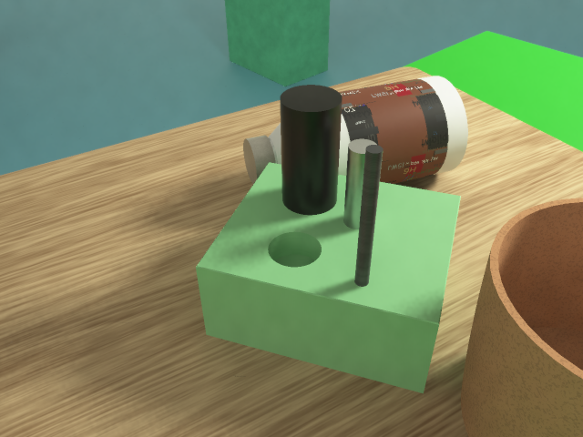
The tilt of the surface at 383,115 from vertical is 54 degrees.
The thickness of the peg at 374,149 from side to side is 0.006 metres.
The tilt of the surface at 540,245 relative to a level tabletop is 89 degrees.
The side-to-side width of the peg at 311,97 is 0.030 metres.
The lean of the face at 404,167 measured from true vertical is 11 degrees.
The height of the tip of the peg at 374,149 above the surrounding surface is 0.069 metres.
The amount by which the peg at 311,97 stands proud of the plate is 0.059 metres.
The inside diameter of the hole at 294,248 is 0.026 metres.
